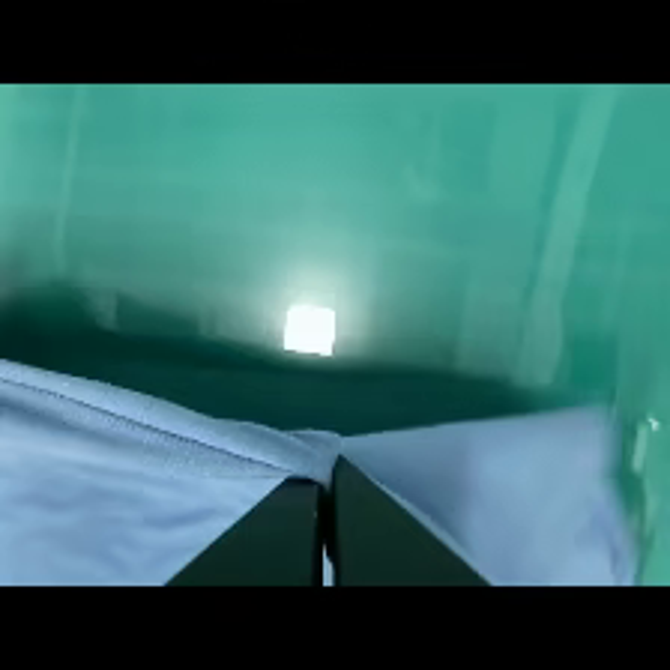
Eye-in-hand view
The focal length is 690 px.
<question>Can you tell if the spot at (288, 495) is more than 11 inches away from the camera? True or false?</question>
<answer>false</answer>
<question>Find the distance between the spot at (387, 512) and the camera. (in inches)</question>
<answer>5.1 inches</answer>
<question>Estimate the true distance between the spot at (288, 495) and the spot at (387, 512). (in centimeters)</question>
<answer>2.1 centimeters</answer>
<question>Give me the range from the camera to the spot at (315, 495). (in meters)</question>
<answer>0.141 meters</answer>
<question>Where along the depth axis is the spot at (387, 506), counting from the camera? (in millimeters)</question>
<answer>133 millimeters</answer>
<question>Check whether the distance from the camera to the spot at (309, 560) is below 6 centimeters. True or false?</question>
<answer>false</answer>
